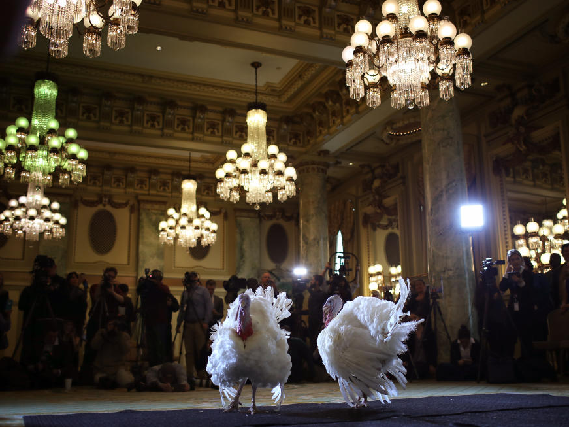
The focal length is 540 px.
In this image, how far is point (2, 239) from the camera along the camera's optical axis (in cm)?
1360

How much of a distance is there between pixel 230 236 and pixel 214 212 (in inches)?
33.1

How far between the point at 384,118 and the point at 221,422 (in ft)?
26.7

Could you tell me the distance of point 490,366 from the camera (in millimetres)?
6423

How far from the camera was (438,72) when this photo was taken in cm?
562

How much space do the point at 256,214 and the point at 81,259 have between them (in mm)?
5048

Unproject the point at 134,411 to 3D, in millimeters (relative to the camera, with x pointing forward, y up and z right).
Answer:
(3803, -1390, -1050)

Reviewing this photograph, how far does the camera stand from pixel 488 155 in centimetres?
1014

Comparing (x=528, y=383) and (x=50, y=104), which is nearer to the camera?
(x=528, y=383)

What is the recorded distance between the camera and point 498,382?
6329 mm

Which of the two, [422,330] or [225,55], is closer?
[422,330]

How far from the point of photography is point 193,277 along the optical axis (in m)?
7.57

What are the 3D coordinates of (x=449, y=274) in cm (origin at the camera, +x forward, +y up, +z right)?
(788, -90, 240)

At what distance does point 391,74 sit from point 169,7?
11.4 feet

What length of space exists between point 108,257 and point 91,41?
10.3 m

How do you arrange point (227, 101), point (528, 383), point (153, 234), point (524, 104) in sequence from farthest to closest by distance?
point (153, 234) > point (227, 101) > point (524, 104) > point (528, 383)

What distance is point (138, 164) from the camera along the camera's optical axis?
581 inches

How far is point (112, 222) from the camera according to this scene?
48.0 feet

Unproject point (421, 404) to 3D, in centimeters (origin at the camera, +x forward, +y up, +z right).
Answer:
(402, -142, 102)

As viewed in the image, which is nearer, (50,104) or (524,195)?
(50,104)

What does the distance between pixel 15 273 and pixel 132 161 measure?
4027mm

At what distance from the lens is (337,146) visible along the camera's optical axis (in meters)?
11.8

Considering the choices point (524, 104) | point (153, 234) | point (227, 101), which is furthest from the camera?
point (153, 234)
